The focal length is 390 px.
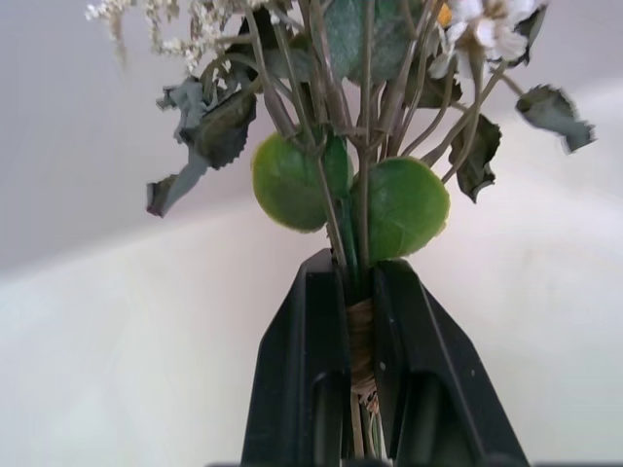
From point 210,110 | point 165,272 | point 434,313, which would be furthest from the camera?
point 165,272

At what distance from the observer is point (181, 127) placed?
0.355 ft

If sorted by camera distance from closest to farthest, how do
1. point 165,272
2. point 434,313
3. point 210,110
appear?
point 434,313
point 210,110
point 165,272

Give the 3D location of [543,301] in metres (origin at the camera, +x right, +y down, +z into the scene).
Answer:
(0.132, 0.038, 0.219)

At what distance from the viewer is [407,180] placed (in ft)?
0.28

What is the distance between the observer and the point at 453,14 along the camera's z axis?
0.09 m

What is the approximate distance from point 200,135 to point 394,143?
0.05 meters

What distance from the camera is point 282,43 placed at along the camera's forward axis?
3.42 inches

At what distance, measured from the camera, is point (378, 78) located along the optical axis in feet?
0.28

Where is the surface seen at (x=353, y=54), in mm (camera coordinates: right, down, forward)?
(9, -39, 83)

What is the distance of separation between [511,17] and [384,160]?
0.153 feet

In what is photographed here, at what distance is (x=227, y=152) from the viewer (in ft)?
0.38

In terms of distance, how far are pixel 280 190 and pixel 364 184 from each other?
1.9 centimetres

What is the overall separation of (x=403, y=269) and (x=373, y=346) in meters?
0.02

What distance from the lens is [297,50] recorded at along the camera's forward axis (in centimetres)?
8.7

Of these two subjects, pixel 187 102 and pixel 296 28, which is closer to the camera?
pixel 296 28

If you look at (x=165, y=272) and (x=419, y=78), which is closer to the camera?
(x=419, y=78)

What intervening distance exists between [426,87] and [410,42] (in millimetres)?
17

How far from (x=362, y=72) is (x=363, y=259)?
40mm

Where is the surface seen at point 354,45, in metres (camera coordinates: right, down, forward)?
(0.009, -0.041, 0.082)

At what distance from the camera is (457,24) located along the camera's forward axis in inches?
3.50

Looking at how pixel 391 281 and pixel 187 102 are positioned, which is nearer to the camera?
pixel 391 281

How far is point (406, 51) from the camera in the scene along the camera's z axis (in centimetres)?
8.5
